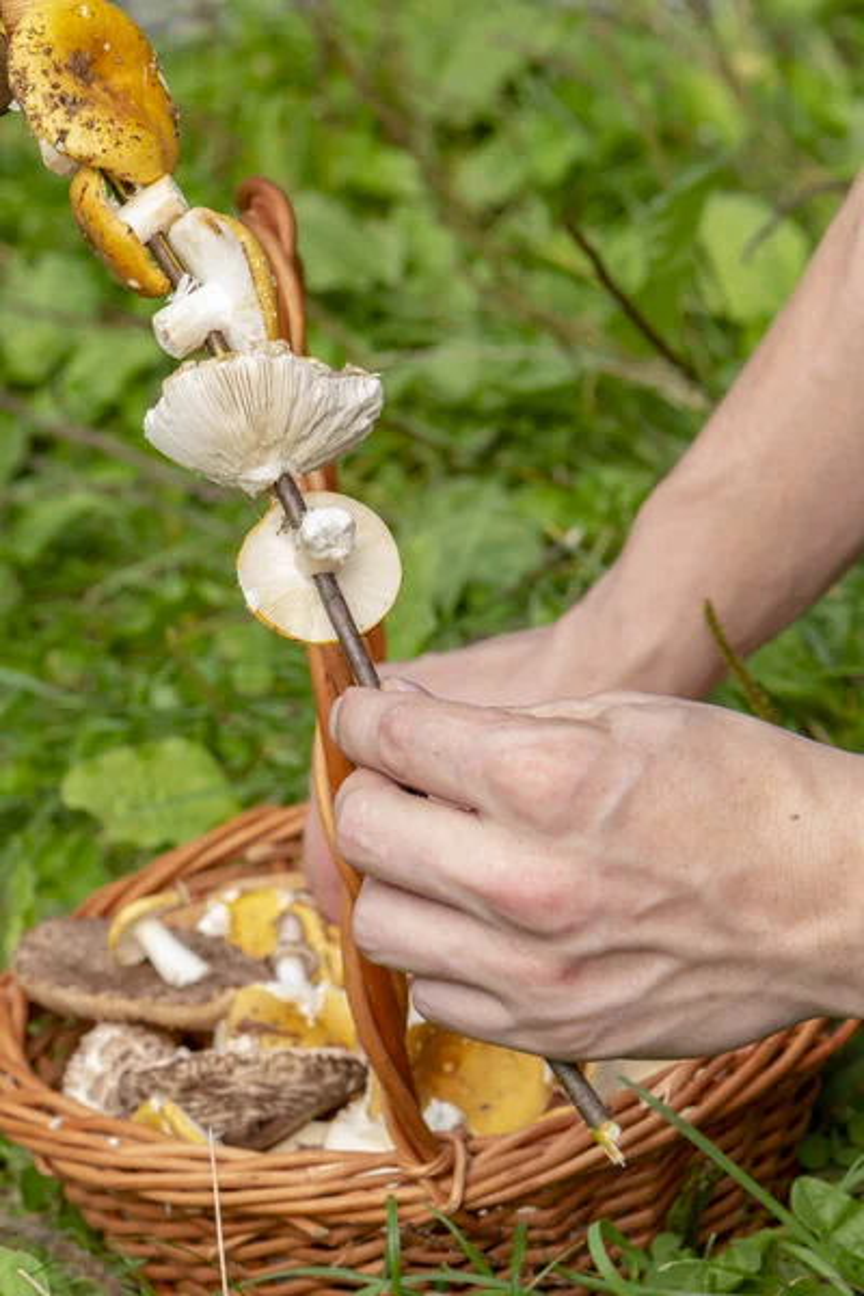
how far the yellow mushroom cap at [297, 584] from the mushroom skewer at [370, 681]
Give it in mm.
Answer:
28 mm
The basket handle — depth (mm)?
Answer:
651 mm
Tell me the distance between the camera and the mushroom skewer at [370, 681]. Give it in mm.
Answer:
585 mm
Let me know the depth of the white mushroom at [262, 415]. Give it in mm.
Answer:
562 mm
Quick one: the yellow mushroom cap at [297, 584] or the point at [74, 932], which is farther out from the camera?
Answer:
the point at [74, 932]
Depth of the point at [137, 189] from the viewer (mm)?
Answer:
576 mm
